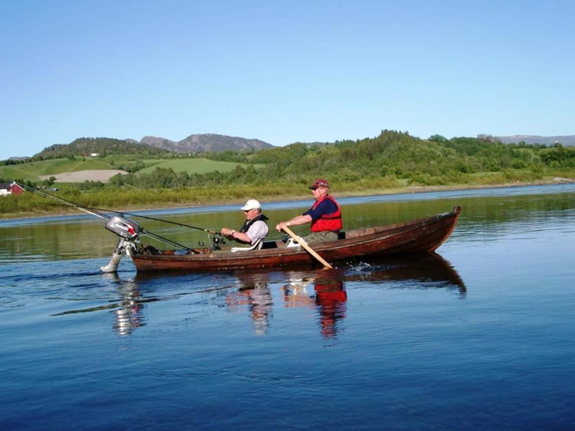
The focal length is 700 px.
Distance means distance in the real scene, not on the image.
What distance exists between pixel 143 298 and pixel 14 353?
4304mm

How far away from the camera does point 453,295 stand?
10844 mm

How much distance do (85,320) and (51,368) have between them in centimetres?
312

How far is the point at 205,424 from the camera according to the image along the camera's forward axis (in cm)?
578

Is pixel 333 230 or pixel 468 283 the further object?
pixel 333 230

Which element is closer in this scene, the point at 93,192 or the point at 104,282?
the point at 104,282

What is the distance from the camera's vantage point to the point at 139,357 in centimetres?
814

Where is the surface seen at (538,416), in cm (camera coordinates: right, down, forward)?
(197, 158, 546)

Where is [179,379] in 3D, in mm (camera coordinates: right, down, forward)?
(-1092, 1662, 7082)

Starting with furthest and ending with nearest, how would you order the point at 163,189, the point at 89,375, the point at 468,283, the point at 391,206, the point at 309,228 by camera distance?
1. the point at 163,189
2. the point at 391,206
3. the point at 309,228
4. the point at 468,283
5. the point at 89,375

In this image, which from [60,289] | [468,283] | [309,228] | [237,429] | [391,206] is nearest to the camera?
[237,429]

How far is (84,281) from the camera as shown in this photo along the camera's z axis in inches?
626

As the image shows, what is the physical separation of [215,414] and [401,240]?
1039cm

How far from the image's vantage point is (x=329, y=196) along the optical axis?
15516 millimetres

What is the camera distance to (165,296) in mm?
13180

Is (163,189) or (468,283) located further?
(163,189)

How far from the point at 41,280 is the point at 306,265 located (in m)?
6.20

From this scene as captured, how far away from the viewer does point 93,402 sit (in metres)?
6.57

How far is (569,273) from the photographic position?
39.8 feet

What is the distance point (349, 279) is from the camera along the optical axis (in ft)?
44.5

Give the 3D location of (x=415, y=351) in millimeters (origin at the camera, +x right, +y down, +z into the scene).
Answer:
(1371, 1453, 7461)

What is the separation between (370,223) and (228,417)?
22053 mm

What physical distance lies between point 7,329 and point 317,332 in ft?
16.4
